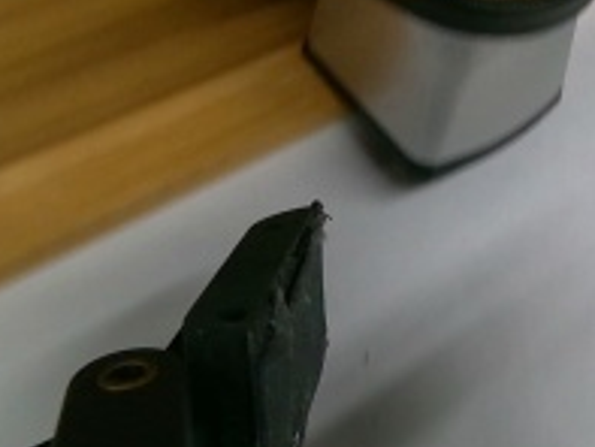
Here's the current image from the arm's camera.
> I'm trying to figure out if point column 161, row 13 or point column 424, row 351 is closer to the camera. Which?
Point column 424, row 351
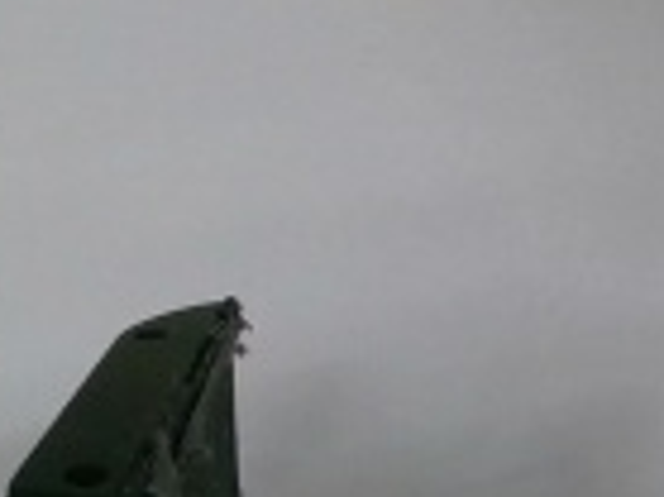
> I'm trying to figure out if point column 398, row 470 or point column 632, row 26 is closer to the camera. Which?
Point column 398, row 470
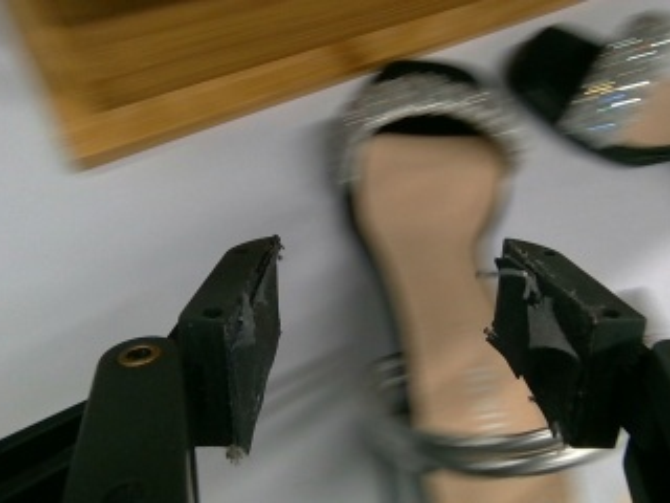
> I'm trying to figure out if point column 639, row 187 or point column 7, row 156 is closer to the camera. Which?
Point column 7, row 156
